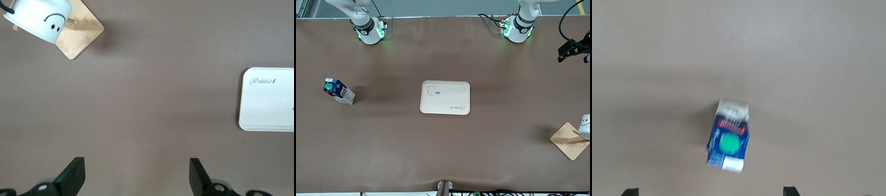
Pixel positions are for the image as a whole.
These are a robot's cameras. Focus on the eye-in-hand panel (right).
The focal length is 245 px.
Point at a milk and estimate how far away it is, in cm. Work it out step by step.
Location: (729, 137)
Endpoints: (711, 132), (748, 139)
Size in the image = √((748 − 711)² + (139 − 132)²) = 38 px
Real size ≈ 7.2 cm
Distance = focal length × real size / size in the image = 245 × 7.2 / 38 = 46.4 cm
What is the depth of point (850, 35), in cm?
59.3
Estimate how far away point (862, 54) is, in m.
0.603
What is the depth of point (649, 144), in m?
0.661
